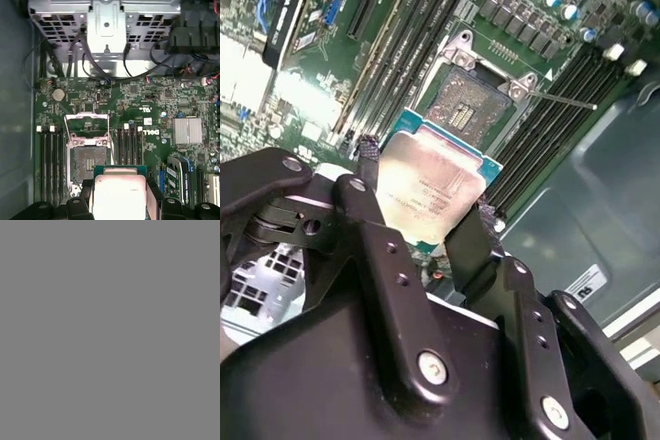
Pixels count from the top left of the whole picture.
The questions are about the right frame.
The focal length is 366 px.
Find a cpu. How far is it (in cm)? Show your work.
Location: (434, 183)
Edges: (380, 156), (467, 211)
Size in pixels = sqrt((467 - 380)^2 + (211 - 156)^2) = 103 px
Actual size: about 4.2 cm
Depth = focal length * actual size / size in pixels = 366 * 4.2 / 103 = 14.9 cm
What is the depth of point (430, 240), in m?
0.157
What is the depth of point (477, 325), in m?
0.090
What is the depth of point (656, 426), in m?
0.078
